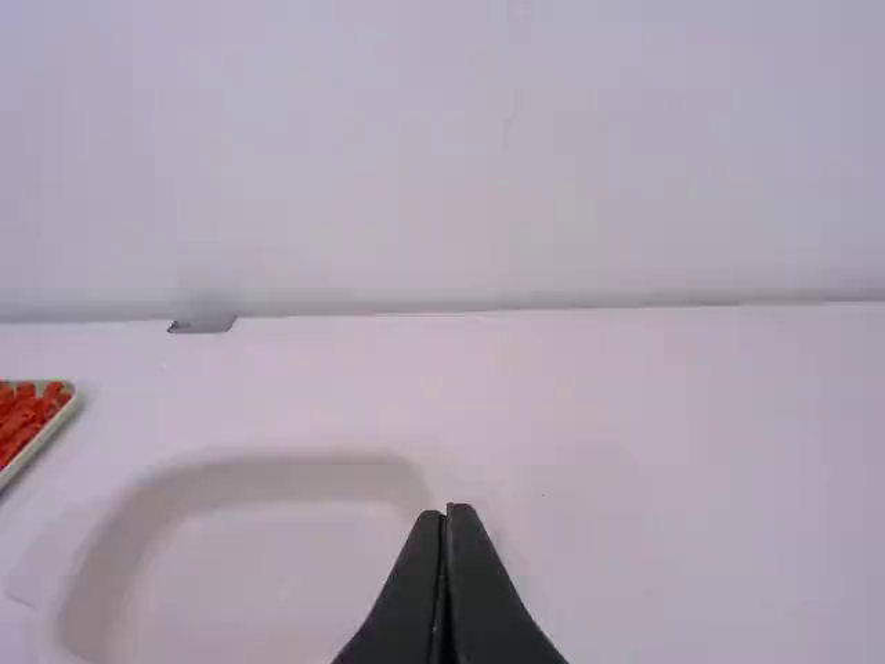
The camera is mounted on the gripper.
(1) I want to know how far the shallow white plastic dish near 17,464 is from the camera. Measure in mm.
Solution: around 373 mm
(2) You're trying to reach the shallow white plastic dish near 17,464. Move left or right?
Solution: left
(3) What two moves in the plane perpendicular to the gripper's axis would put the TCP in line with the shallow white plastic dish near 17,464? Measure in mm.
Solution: left: 299 mm and down: 169 mm
